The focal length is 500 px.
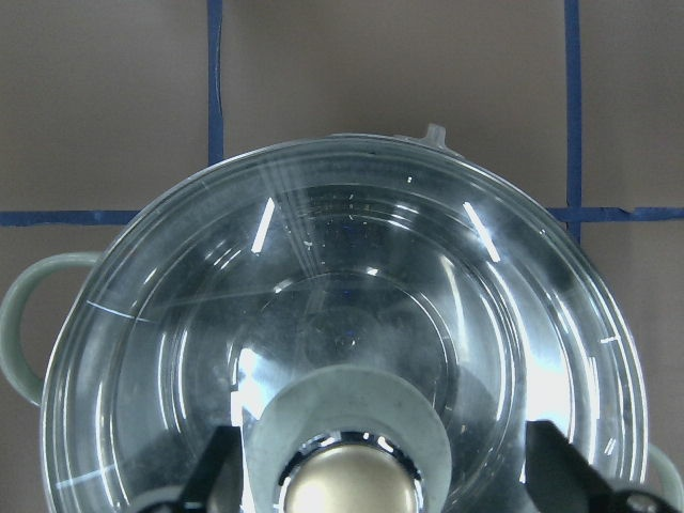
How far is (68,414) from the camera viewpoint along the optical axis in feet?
0.658

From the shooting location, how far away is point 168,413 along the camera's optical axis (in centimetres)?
25.0

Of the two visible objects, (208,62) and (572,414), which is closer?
(572,414)

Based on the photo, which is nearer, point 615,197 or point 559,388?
point 559,388

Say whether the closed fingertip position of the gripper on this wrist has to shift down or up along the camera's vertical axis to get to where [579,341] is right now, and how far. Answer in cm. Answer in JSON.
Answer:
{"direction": "up", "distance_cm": 2.1}

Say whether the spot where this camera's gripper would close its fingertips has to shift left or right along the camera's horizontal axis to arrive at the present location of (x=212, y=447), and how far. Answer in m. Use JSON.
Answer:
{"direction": "left", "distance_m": 0.047}

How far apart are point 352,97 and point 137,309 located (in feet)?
0.655

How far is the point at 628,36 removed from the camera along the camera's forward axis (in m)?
0.334

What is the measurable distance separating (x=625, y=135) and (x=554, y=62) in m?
0.069

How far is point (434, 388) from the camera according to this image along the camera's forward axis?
29.4 centimetres

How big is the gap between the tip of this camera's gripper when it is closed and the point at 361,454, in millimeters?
19

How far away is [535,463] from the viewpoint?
138mm

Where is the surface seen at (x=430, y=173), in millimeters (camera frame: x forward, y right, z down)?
(208, 36, -35)

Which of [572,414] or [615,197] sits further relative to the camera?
[615,197]

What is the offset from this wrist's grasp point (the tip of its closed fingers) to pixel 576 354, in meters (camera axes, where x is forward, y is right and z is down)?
(0.056, 0.089, -0.015)

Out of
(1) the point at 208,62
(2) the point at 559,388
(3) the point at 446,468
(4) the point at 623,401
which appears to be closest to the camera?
(3) the point at 446,468

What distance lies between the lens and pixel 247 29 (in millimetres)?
333

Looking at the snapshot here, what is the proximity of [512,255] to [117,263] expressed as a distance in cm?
16.9

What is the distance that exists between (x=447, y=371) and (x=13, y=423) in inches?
11.55

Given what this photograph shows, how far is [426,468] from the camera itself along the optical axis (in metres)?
0.161

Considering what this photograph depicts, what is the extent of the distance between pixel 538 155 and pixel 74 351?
0.295 metres

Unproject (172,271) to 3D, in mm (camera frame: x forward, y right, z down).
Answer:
(220, -76, 7)

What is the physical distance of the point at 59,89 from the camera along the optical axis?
33.2 cm

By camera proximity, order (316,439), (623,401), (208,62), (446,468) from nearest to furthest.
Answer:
(316,439) < (446,468) < (623,401) < (208,62)

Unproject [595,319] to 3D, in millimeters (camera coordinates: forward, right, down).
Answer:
(206, 104, 26)

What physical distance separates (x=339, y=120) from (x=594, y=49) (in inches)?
7.04

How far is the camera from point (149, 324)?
22.4 cm
